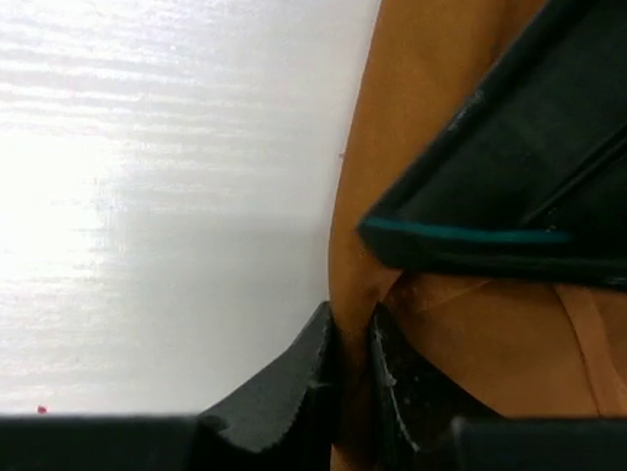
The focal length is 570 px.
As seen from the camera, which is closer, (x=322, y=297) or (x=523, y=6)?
(x=523, y=6)

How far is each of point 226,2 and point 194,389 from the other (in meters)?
0.096

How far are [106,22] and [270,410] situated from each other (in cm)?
9.5

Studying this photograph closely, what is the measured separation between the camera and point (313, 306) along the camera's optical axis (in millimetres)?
152

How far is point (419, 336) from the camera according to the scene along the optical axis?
0.150 meters

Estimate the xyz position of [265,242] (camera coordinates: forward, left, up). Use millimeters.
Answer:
(145, 12, -2)

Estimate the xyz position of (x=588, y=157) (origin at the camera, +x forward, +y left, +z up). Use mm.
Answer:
(91, -46, 13)

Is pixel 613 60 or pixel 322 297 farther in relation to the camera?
pixel 322 297

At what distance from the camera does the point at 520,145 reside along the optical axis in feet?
0.318

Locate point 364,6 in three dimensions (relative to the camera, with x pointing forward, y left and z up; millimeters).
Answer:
(138, -12, 56)

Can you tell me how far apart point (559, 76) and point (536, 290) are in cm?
8.4

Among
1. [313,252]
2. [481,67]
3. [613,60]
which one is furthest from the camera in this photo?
[313,252]

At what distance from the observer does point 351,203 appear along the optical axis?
13.2cm

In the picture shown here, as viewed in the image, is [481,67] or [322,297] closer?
[481,67]

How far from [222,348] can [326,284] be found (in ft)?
0.104

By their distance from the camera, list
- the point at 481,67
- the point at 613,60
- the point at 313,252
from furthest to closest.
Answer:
the point at 313,252 → the point at 481,67 → the point at 613,60

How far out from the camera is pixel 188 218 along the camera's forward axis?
0.140m

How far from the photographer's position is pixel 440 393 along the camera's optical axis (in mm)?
87

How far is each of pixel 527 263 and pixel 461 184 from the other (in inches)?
0.75

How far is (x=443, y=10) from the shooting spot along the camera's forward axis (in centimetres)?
12.6

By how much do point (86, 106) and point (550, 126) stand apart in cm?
9.8

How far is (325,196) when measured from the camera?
0.478ft

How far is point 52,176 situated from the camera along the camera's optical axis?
0.431 feet
